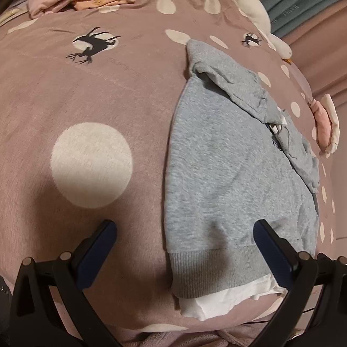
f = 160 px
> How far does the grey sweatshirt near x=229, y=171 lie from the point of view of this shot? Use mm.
approx. 171 mm
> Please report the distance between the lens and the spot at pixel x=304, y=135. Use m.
approx. 0.459 m
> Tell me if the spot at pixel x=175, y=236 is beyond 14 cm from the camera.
no
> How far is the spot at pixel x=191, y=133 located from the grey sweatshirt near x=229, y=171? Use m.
approx. 0.058 m
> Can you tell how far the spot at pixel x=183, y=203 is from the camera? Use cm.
approx. 12.9 cm
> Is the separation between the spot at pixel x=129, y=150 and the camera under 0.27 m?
yes
